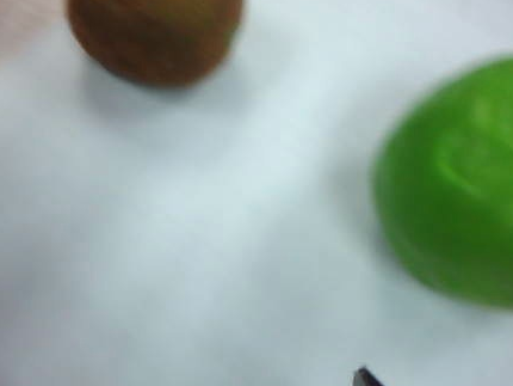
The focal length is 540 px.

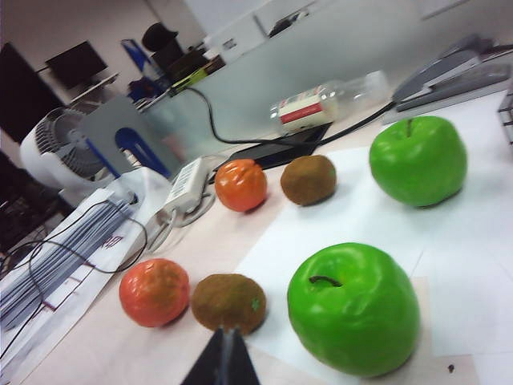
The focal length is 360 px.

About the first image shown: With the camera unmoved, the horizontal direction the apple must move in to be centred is left.
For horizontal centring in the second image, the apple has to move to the left.
